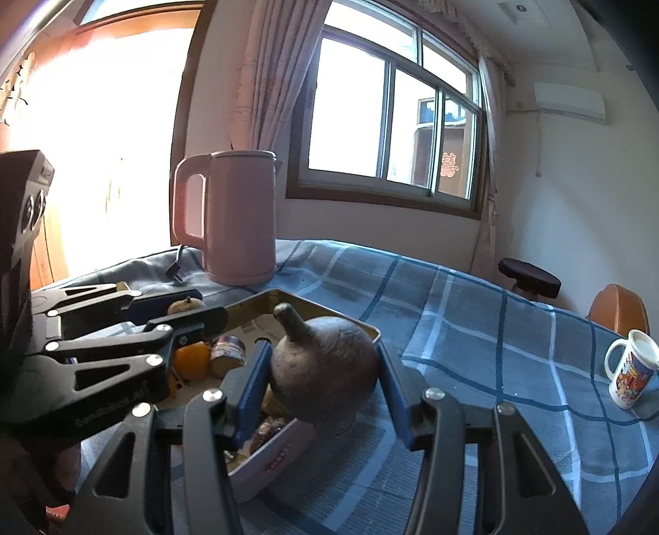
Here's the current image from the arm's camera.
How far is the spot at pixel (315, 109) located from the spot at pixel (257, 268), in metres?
1.114 metres.
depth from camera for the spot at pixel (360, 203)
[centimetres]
134.9 centimetres.
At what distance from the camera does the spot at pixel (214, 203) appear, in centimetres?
37.2 centimetres.
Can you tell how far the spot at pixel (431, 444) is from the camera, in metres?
0.055 metres.
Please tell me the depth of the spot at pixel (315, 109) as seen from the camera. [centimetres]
109.7 centimetres.
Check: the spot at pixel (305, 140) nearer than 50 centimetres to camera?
No.
